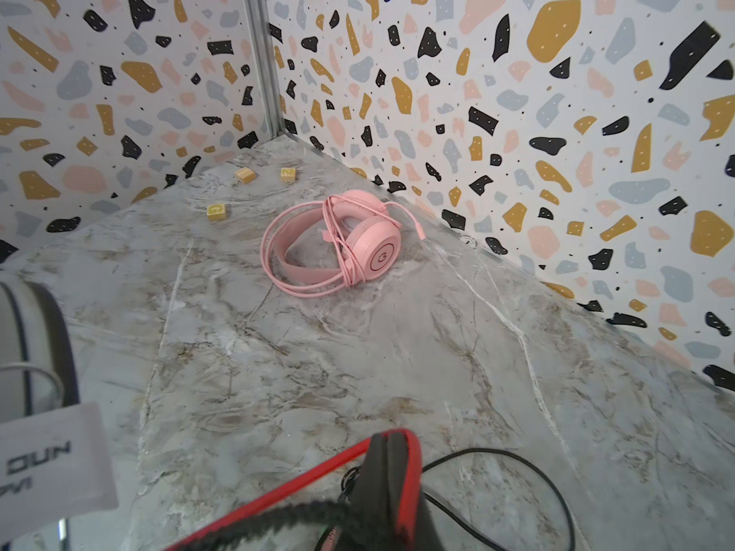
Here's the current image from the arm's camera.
what depth is the surface at (365, 41) at
Give it in centimetres. Roughly is fine. Say it as you would aloud. Fifty-five centimetres.
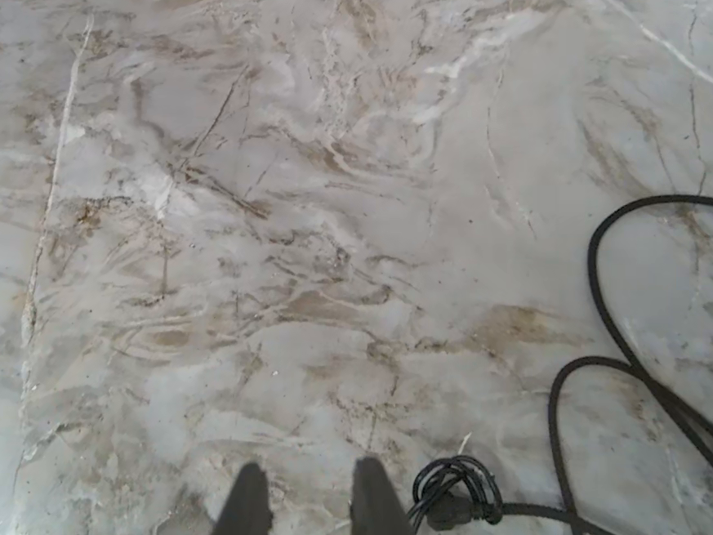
what depth is the surface at (354, 291) at
Give it in centimetres. Roughly is fine. Say it as you would aloud. Thirty-six centimetres.
